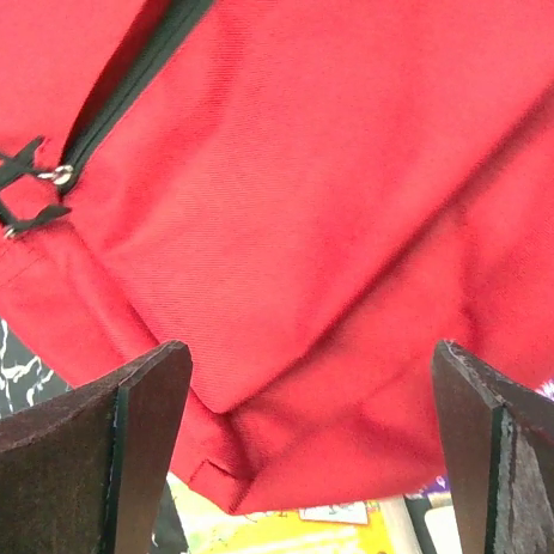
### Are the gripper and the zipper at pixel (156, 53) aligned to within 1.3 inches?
nope

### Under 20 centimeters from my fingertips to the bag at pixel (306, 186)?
yep

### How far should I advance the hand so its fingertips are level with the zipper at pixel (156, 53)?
The zipper at pixel (156, 53) is 16 centimeters ahead.

